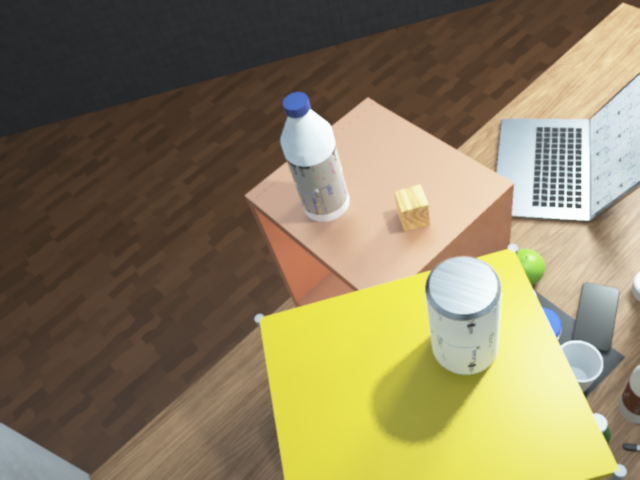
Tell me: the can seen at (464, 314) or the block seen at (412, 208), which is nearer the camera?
can
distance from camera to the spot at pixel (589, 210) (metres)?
1.48
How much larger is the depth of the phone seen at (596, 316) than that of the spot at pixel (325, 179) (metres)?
0.53
